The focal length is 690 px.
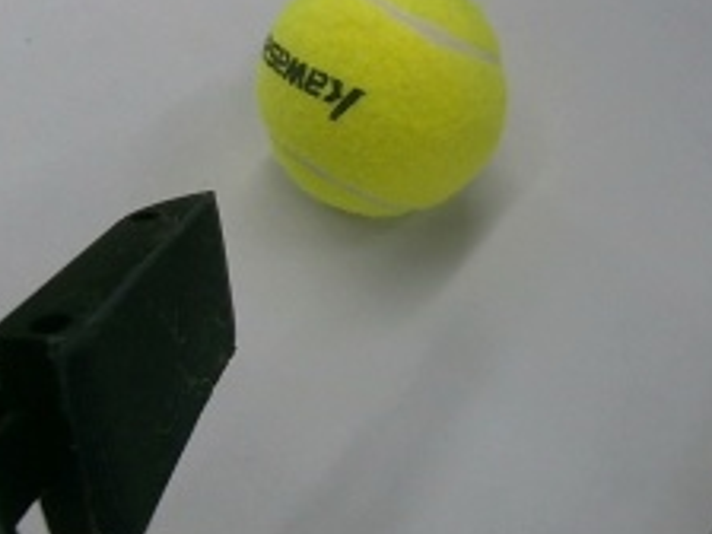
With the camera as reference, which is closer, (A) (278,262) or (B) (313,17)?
(B) (313,17)

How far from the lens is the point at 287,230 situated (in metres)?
0.204

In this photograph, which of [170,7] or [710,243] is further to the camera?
[170,7]

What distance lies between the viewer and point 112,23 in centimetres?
24.5

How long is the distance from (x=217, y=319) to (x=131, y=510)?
0.030 meters

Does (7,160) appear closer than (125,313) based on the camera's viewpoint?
No

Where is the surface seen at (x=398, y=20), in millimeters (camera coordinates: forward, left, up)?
(161, -10, 57)

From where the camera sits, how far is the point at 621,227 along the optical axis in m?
0.213

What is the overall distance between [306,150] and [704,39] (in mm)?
193

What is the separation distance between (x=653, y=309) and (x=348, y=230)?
0.094 m

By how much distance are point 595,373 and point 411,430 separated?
0.055m

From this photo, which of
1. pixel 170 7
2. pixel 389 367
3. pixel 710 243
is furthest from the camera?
pixel 170 7

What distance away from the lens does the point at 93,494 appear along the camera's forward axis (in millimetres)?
75

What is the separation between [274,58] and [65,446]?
122 millimetres

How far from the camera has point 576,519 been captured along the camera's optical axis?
163mm

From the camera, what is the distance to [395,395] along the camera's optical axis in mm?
178

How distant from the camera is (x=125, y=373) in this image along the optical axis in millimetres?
78

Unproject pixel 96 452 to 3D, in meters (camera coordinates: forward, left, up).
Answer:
(0.074, 0.026, -0.019)

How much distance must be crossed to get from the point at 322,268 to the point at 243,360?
0.113ft

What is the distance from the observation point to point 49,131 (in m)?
0.219

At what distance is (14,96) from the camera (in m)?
0.225

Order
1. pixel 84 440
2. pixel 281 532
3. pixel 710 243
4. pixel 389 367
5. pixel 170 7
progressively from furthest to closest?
1. pixel 170 7
2. pixel 710 243
3. pixel 389 367
4. pixel 281 532
5. pixel 84 440

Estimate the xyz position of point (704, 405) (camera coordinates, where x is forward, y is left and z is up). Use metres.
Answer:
(0.180, -0.098, -0.039)
